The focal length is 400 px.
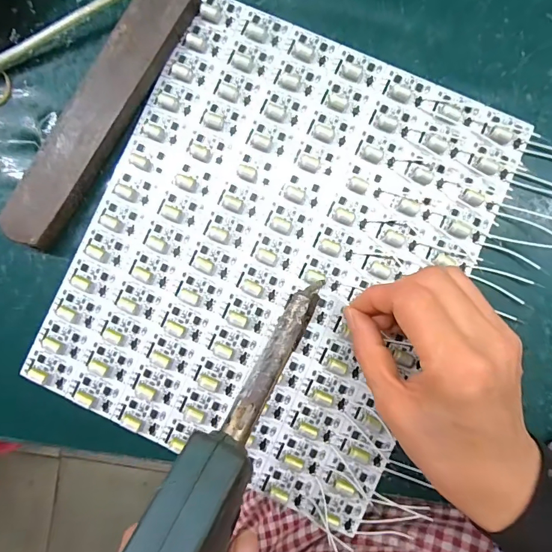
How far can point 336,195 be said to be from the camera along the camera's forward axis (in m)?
0.260

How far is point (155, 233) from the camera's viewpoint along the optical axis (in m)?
0.264

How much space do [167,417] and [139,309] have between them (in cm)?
7.3

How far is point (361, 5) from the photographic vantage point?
262 mm

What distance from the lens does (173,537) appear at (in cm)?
14.5

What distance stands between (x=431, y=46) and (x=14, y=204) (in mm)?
296

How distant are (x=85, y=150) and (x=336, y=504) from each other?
278mm

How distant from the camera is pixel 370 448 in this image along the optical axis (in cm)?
25.6

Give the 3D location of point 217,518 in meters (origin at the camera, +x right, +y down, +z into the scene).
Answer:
(-0.022, 0.091, 0.151)

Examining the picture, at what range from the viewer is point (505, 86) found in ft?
0.851

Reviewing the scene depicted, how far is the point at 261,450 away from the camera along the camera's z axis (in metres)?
0.260

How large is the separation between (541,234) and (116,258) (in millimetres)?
277

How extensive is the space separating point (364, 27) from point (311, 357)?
0.223m

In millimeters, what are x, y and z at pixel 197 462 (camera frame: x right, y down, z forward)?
(-31, 75, 161)

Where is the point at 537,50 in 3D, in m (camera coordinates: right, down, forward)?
(0.173, -0.149, 0.258)

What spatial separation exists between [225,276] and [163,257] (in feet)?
0.144

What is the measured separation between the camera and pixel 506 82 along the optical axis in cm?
25.9

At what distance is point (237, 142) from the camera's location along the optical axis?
10.39 inches
